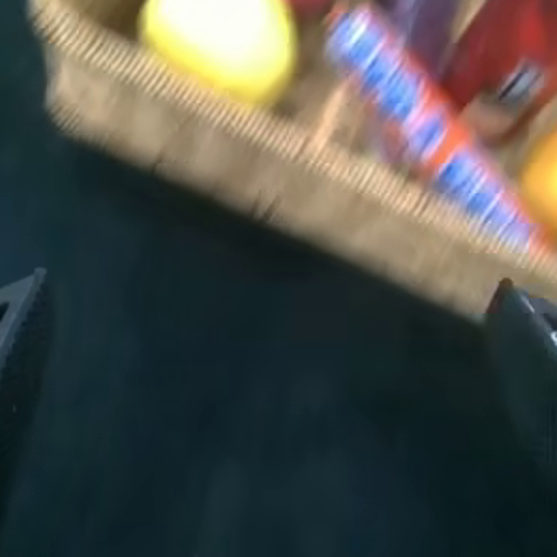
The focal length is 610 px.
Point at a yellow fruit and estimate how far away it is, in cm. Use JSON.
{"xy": [218, 27], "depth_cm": 27.6}
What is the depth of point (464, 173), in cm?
27.7
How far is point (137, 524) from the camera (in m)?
0.274
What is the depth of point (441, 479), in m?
0.300
